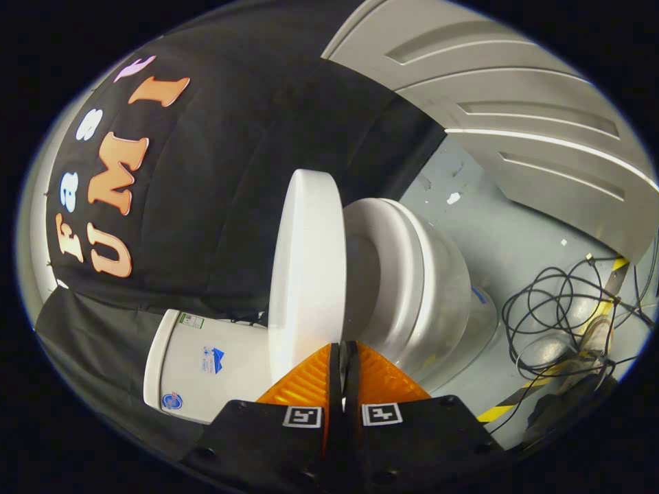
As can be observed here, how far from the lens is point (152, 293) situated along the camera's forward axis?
977 millimetres

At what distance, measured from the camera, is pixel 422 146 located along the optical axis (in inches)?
34.26

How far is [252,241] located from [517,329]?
40.00 inches

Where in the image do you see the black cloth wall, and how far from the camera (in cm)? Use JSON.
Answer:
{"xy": [226, 171], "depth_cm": 76.6}

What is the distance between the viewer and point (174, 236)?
2.783 feet

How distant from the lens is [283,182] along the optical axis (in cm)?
85.8

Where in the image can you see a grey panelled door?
(514, 103)

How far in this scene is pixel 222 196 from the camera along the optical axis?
2.692 feet

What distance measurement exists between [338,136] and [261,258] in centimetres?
71.5

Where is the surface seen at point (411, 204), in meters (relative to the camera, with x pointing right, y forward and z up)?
(0.328, 0.850, 0.202)

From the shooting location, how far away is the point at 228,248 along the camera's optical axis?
0.967 meters

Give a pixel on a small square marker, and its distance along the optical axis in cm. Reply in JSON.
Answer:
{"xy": [302, 416], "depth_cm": 5.9}

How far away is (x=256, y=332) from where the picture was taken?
506 mm

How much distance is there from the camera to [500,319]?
35.5 cm

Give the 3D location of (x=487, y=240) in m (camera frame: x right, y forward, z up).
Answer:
(0.410, 0.485, 0.025)

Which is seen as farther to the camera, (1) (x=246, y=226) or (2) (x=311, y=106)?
(1) (x=246, y=226)

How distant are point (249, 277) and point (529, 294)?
1144mm

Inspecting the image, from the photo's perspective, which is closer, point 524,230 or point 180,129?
point 524,230

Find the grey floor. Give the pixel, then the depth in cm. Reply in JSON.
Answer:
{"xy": [501, 226], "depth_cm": 44.8}

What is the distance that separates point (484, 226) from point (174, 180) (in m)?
1.095

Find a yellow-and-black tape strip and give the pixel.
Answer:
[514,401]

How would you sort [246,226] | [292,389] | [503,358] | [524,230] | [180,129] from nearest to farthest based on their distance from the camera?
[292,389]
[503,358]
[524,230]
[180,129]
[246,226]
